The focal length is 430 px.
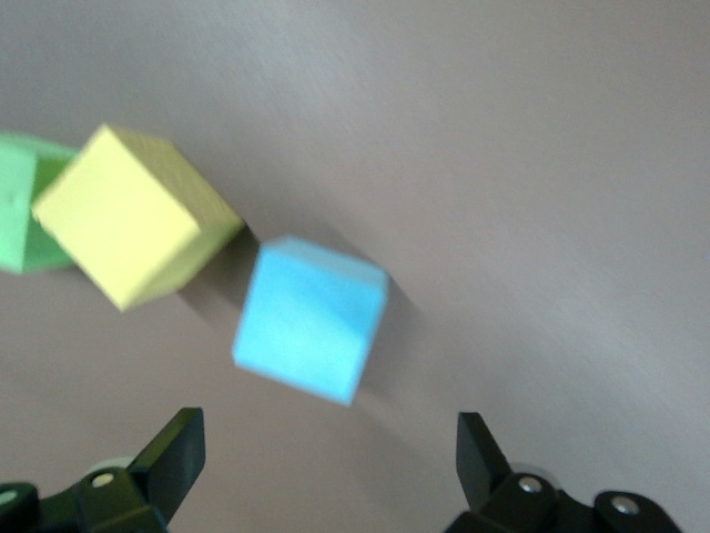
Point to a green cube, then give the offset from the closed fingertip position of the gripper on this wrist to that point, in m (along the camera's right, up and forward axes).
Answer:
[23, 200], offset (-0.152, 0.097, 0.042)

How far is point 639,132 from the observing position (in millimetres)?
233

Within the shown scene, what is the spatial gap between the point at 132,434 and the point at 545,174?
311 mm

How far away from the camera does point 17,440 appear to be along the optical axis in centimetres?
29.9

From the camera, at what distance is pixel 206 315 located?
27.1 cm

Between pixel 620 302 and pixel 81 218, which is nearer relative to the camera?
pixel 81 218

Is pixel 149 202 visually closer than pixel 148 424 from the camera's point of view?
Yes

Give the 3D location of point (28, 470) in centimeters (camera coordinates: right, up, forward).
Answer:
(-23.4, -14.1, 30.2)

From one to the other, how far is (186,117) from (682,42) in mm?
274

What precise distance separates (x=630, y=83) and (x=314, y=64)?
17.2 cm

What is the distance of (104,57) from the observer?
0.817 feet

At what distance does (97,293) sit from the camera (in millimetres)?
275

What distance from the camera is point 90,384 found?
287mm

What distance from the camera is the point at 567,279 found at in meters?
0.250

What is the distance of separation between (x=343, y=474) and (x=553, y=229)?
20.3 centimetres

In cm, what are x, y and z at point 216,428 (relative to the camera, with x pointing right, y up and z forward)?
(-9.4, -10.4, 28.4)

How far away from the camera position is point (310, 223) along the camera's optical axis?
0.256m
